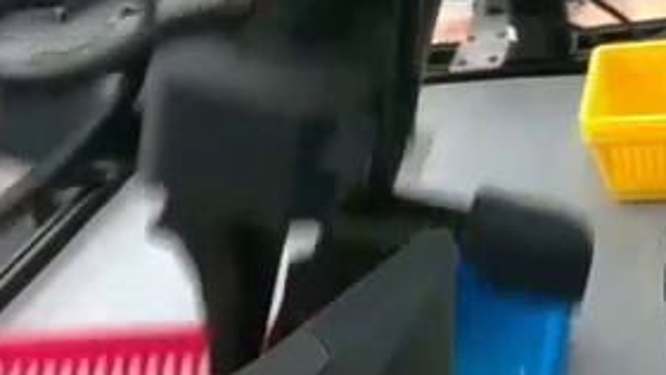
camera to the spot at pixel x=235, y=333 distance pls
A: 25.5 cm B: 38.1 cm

A: 25.5 cm

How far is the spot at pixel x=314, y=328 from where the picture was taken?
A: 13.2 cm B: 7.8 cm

B: 7.8 cm

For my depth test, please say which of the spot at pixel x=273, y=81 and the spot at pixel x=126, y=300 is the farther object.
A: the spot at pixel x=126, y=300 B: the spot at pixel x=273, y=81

A: the spot at pixel x=126, y=300

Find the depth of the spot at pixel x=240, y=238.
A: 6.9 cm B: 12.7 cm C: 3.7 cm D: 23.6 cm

D: 23.6 cm

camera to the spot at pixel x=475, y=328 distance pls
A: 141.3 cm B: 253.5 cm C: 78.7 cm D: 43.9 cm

D: 43.9 cm

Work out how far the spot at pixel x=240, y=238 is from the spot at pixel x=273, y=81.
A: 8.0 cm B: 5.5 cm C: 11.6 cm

B: 5.5 cm

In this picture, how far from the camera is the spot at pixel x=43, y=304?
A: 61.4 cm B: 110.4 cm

A: 61.4 cm

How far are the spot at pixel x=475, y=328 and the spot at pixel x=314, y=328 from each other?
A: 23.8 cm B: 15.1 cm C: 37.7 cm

C: 37.7 cm

